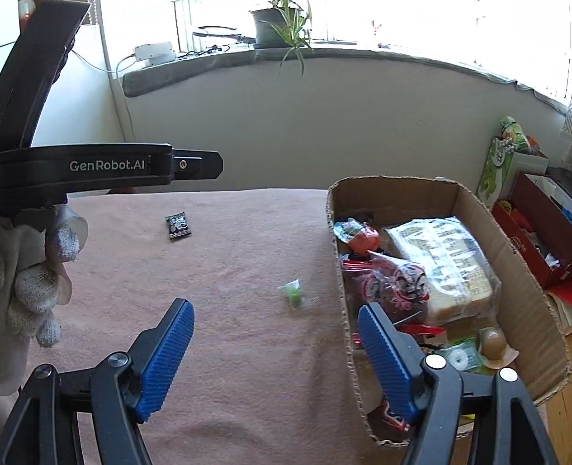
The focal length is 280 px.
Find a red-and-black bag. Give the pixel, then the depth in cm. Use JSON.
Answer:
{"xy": [390, 286], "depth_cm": 18.7}

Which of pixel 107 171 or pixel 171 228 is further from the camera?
pixel 171 228

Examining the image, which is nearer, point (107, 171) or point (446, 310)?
point (107, 171)

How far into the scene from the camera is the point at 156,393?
6.7 centimetres

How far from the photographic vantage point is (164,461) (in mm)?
132

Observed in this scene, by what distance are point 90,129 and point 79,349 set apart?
66.7cm

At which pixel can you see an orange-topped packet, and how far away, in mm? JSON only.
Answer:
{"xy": [358, 234], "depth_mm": 251}

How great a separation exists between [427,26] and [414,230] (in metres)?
1.44

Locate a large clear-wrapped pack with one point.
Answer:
(444,259)

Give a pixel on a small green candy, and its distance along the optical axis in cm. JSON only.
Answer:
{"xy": [293, 293], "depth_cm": 24.3}

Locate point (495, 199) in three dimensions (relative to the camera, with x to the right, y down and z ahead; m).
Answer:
(0.647, -0.102, 0.678)

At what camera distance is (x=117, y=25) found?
57.8 centimetres

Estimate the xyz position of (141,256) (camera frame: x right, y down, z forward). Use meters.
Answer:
(-0.175, 0.029, 0.305)

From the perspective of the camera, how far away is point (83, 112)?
55.9cm

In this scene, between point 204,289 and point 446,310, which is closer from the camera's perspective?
point 446,310

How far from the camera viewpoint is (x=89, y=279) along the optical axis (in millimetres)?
275

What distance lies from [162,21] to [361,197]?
1.32 meters

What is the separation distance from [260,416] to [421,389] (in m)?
0.14

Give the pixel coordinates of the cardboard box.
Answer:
(517,272)

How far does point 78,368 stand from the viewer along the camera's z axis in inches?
7.19

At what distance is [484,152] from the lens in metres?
0.69

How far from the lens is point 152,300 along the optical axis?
0.835 feet
